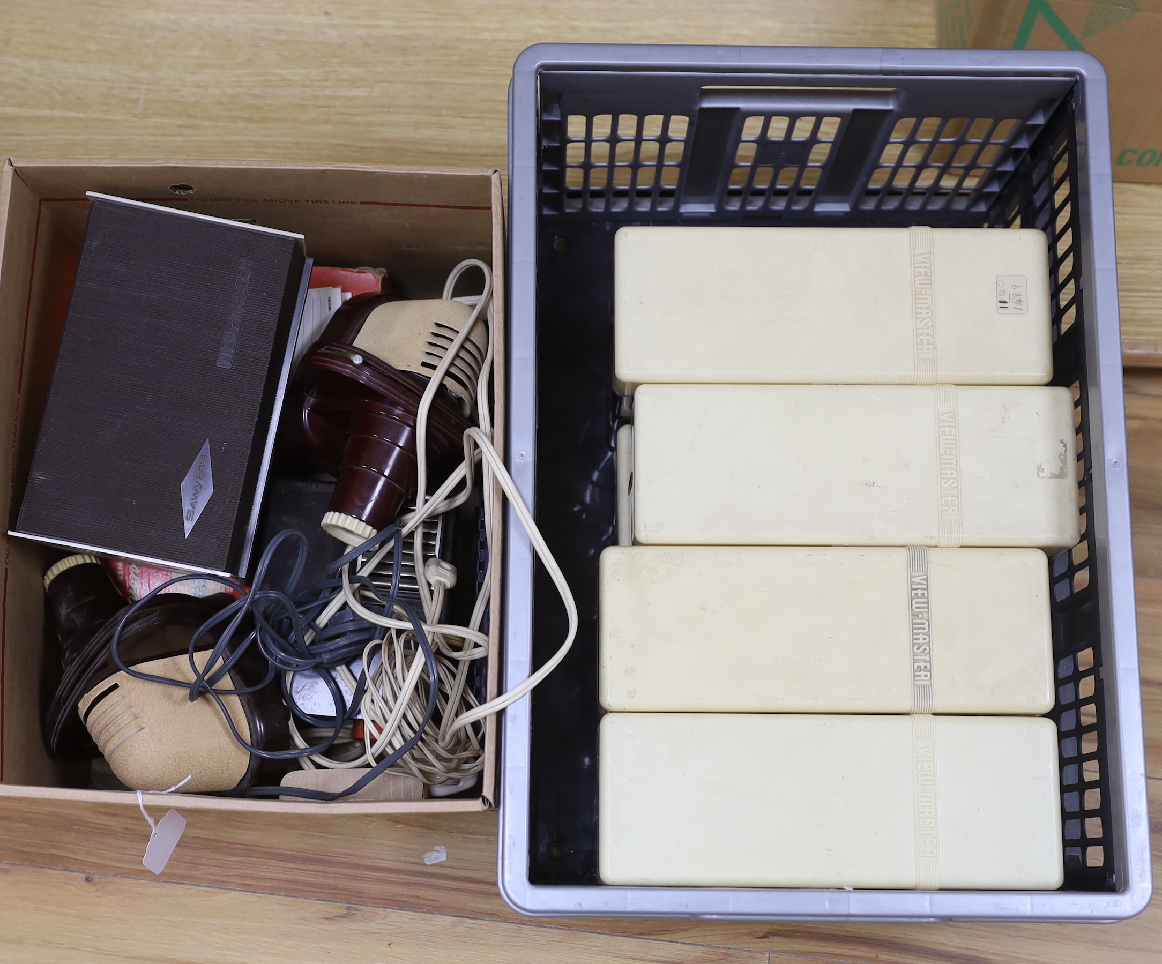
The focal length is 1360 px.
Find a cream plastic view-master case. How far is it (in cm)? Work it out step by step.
Pixel: (827, 800)
Opposite edges: (601, 797), (1057, 804)
Size in pixels = sqrt((1057 - 601)**2 + (804 - 797)**2) = 456 px
True size ~ 28.1 cm
Depth = focal length * true size / size in pixels = 1360 * 28.1 / 456 = 83.8 cm
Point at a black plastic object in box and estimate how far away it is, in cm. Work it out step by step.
Pixel: (166, 386)
Opposite edges: (128, 557), (208, 218)
Size in pixels = sqrt((208 - 128)**2 + (557 - 218)**2) = 348 px
True size ~ 24.0 cm
Depth = focal length * true size / size in pixels = 1360 * 24.0 / 348 = 93.8 cm
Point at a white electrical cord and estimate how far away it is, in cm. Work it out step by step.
Pixel: (434, 580)
Opposite edges: (411, 770), (486, 264)
Size in pixels = sqrt((486 - 411)**2 + (770 - 264)**2) = 512 px
True size ~ 35.3 cm
Depth = focal length * true size / size in pixels = 1360 * 35.3 / 512 = 93.8 cm
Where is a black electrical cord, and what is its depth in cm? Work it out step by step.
Pixel: (293, 648)
Opposite edges: (114, 632), (434, 662)
Size in pixels = sqrt((434 - 114)**2 + (662 - 632)**2) = 321 px
True size ~ 22.3 cm
Depth = focal length * true size / size in pixels = 1360 * 22.3 / 321 = 94.5 cm
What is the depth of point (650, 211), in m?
1.04
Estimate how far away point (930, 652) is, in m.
0.86
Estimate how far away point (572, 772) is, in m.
0.98
